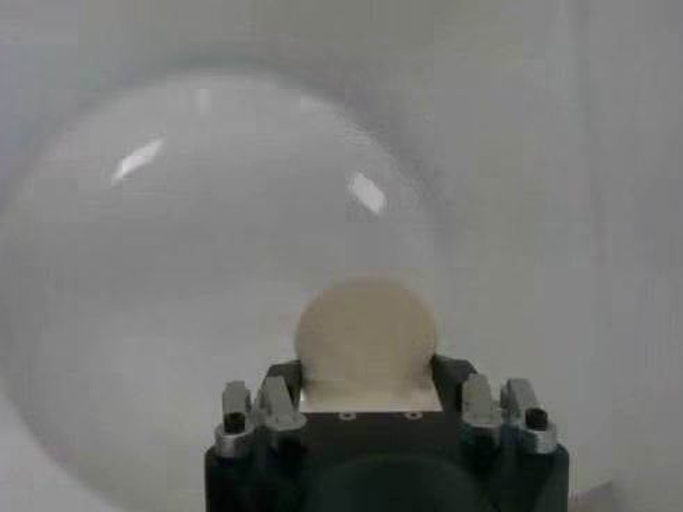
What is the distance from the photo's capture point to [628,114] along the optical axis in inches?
17.14

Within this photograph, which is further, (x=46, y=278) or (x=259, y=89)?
(x=259, y=89)

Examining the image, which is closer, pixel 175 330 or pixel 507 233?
pixel 175 330

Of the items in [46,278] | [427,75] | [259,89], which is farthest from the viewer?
[427,75]

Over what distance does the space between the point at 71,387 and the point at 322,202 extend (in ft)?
0.694

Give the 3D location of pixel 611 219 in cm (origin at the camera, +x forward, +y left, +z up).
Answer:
(45.1, -26.9, 3.7)

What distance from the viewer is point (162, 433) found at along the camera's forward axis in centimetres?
31.4

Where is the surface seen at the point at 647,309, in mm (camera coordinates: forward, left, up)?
(429, -292, -51)

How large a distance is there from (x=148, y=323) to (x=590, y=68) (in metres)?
0.458

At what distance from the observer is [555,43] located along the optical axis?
0.430 m

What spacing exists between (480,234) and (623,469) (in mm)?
297

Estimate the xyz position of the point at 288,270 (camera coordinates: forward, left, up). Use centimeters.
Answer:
(34.2, 3.9, -1.1)

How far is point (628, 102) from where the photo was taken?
435 mm

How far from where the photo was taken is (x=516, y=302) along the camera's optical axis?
1.350ft

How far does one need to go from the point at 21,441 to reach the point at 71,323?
8.0cm

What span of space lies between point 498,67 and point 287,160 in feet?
0.707

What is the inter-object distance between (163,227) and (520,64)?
1.116ft

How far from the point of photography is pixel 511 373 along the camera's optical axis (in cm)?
40.8

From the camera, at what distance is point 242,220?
13.07 inches

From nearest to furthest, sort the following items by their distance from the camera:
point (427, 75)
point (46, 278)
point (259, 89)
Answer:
point (46, 278), point (259, 89), point (427, 75)

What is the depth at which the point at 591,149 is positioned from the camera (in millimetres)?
443

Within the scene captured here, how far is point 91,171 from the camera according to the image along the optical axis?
301 millimetres
